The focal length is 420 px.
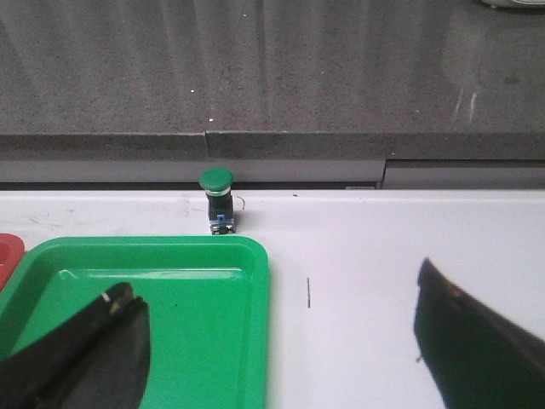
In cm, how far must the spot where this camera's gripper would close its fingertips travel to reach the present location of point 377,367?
30.3

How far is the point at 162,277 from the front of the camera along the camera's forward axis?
0.46 metres

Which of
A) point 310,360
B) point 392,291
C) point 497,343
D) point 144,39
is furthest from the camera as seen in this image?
point 144,39

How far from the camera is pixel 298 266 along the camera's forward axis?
1.531 ft

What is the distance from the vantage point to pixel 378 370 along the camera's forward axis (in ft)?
1.23

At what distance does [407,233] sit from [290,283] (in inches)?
6.22

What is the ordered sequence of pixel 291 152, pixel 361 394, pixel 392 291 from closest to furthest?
1. pixel 361 394
2. pixel 392 291
3. pixel 291 152

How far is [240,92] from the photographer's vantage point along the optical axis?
1.917ft

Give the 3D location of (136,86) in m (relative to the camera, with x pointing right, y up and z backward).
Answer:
(-0.191, 0.156, -0.607)

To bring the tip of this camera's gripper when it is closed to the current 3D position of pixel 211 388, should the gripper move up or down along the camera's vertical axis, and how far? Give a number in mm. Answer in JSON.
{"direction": "down", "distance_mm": 135}

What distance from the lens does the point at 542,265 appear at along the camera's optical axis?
1.498 feet

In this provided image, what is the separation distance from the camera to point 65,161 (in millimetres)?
552

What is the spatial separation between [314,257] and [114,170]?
292mm

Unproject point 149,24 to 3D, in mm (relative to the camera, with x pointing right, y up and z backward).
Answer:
(-228, 323, -801)

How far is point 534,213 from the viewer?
518mm

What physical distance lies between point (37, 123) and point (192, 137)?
20.2 cm

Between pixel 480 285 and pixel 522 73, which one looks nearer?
pixel 480 285

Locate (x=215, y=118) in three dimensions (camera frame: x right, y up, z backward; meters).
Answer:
(-0.068, 0.096, -0.532)

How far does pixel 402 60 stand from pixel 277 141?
278mm

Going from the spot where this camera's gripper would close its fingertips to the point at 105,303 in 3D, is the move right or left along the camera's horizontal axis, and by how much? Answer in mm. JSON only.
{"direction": "left", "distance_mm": 41}

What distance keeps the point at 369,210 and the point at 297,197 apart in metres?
0.09

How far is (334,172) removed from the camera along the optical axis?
0.56 m

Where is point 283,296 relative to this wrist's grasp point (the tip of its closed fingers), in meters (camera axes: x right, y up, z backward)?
(0.012, -0.074, -0.320)

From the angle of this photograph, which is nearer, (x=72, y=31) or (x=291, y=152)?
(x=291, y=152)

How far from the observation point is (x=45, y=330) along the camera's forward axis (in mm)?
410

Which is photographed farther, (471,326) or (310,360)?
(310,360)

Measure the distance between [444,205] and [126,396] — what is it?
0.50 meters
